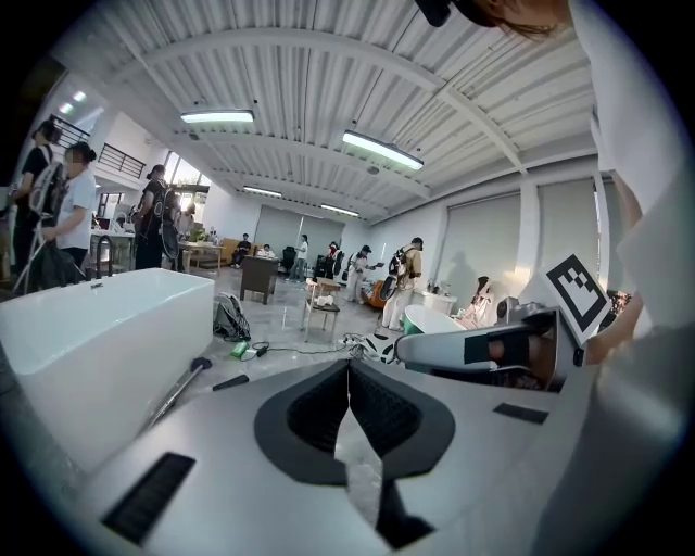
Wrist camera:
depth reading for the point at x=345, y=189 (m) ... 4.14
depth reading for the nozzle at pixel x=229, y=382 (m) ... 0.86
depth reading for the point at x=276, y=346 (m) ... 1.51
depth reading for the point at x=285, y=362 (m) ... 1.32
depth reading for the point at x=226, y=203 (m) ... 4.35
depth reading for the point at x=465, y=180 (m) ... 2.14
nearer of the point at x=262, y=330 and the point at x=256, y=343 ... point at x=256, y=343
